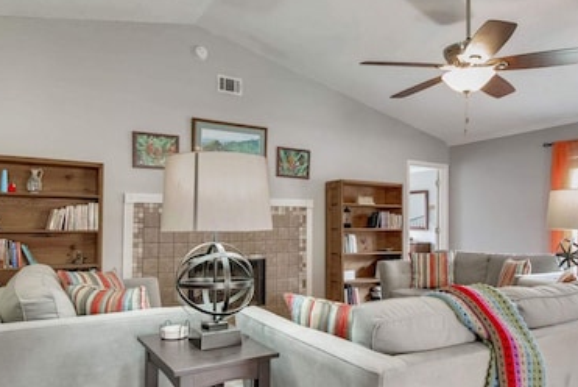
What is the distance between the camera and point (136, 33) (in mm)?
4286

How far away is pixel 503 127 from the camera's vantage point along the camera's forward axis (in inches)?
218

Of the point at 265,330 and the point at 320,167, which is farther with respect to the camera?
the point at 320,167

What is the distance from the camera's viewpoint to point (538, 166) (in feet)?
17.4

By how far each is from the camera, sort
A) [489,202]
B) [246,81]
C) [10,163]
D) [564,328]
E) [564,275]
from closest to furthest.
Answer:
[564,328] < [564,275] < [10,163] < [246,81] < [489,202]

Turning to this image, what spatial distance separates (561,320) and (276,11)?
3360 millimetres

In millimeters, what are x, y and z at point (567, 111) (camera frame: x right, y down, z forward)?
(3182, -918, 4796)

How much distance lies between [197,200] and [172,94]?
3.20 metres

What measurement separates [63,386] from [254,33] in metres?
3.74

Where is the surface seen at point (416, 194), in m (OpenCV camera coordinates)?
(2.46, 0.04, 8.04)

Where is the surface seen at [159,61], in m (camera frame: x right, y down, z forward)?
(-1.28, -1.29, 4.37)

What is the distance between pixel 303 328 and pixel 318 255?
3.57 meters

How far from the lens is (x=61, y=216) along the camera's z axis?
145 inches

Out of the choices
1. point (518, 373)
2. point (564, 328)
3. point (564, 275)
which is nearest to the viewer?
point (518, 373)

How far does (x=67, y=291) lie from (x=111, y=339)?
60 centimetres

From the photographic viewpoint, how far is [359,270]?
5.47 m

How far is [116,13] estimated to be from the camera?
13.1ft

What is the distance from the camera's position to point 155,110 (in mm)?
4313

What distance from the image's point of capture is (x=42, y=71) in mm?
3849

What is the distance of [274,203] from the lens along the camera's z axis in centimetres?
484

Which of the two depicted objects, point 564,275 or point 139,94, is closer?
point 564,275

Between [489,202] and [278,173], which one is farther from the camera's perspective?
[489,202]

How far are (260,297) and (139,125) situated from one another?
218cm
